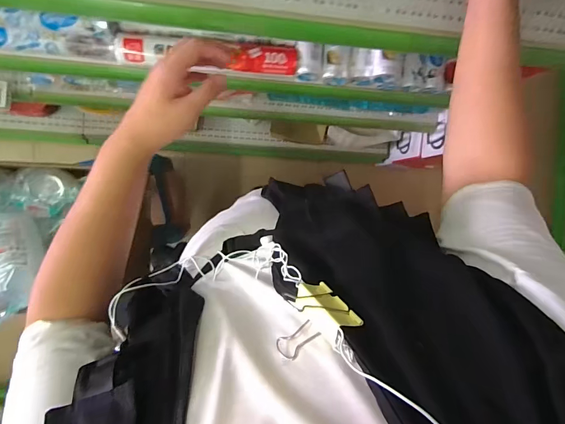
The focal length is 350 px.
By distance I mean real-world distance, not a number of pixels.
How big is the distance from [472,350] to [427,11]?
0.513 m

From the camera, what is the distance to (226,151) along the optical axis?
165.3 centimetres

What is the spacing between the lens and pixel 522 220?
34.3 cm

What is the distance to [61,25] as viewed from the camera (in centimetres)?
64.7

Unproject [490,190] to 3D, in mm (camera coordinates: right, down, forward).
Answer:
(228, -23, 382)

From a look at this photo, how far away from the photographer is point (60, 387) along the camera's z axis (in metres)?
0.345

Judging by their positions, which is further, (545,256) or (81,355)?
(81,355)

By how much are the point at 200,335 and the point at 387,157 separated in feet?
4.910

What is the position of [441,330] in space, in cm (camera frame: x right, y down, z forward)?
(10.5, 7.8, 22.9)

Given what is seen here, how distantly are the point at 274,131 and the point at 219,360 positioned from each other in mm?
1294

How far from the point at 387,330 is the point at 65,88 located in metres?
1.163

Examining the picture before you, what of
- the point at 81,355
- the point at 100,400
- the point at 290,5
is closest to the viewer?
the point at 100,400

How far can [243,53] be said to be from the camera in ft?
2.384

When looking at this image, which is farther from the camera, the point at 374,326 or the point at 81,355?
the point at 81,355

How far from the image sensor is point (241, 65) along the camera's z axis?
74.0 centimetres

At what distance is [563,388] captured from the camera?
0.190 meters

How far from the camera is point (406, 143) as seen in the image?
1.416 meters

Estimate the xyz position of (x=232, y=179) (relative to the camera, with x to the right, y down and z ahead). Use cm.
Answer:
(-25.0, -16.3, 173.4)

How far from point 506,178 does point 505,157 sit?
24mm

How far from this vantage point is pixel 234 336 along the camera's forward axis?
11.23 inches

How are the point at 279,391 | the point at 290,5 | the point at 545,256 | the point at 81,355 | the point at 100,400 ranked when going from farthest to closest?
1. the point at 290,5
2. the point at 81,355
3. the point at 545,256
4. the point at 100,400
5. the point at 279,391

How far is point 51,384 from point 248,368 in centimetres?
22.4
